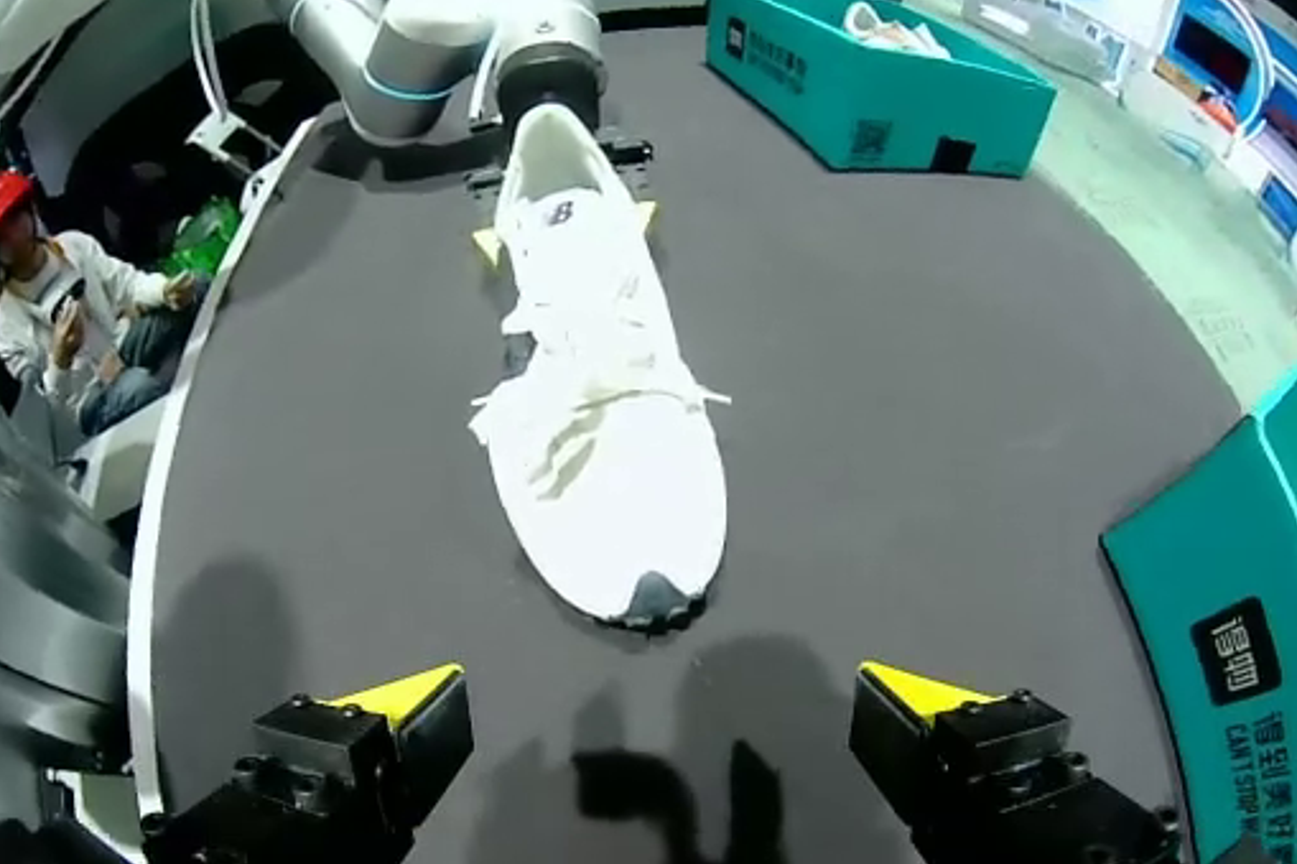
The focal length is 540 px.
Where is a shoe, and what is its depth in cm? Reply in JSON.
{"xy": [594, 432], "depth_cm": 21.1}
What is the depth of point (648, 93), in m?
0.545
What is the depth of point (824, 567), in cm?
25.6
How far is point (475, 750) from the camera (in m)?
0.217
